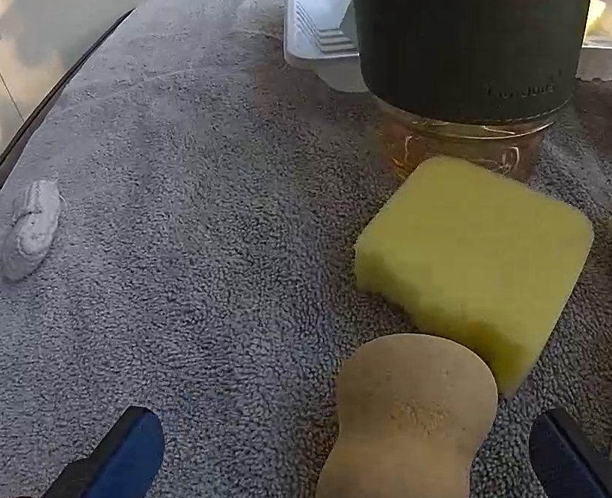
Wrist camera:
Looking at the spot at (164, 16) and the round table @ (216, 196), the one further back is the spot at (164, 16).
Of the spot at (320, 162) and the spot at (94, 444), the more remote from the camera is the spot at (320, 162).
The spot at (586, 53) sits two hundred eleven millimetres from the camera.
